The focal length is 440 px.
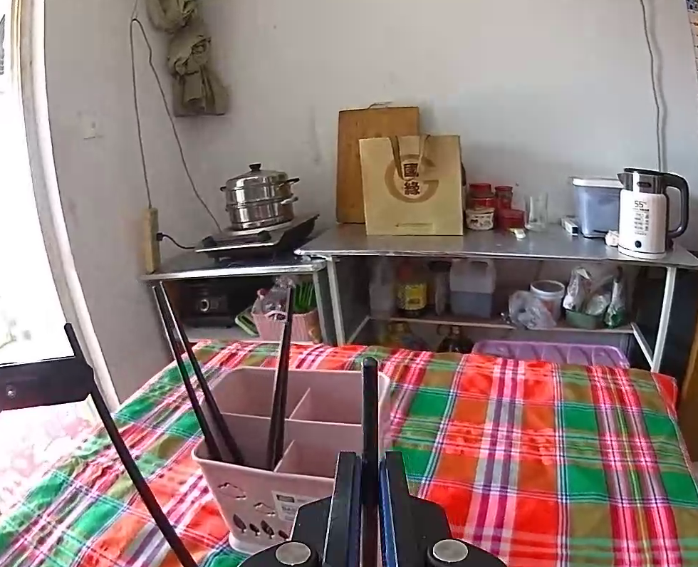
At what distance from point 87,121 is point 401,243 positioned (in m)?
1.144

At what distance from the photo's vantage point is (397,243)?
51.43 inches

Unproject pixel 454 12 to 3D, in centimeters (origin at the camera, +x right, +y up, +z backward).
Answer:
(36.3, 101.1, -135.4)

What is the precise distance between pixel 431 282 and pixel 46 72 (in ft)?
5.096

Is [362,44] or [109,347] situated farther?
[362,44]

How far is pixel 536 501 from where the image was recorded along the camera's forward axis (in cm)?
34.4

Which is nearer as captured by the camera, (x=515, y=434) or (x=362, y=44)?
(x=515, y=434)

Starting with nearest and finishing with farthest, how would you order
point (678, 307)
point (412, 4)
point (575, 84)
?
1. point (678, 307)
2. point (575, 84)
3. point (412, 4)

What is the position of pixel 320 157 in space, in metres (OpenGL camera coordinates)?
(-0.115, 0.502, -1.694)

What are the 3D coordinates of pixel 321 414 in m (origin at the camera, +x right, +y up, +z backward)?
(-0.024, -0.112, -0.366)

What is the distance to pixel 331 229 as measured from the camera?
1571 mm

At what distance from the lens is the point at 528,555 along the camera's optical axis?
286 mm

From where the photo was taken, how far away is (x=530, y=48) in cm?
130.6

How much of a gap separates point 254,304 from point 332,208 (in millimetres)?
514

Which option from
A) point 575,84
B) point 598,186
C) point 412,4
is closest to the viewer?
point 598,186

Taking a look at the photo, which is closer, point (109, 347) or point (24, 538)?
point (24, 538)

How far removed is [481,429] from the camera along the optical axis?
1.516ft

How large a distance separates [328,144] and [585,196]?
961 mm

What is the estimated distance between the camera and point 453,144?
1.263 meters

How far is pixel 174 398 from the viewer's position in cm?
60.3

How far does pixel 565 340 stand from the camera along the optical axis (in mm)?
1393

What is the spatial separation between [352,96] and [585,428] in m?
1.469

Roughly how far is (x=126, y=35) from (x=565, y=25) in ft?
5.144
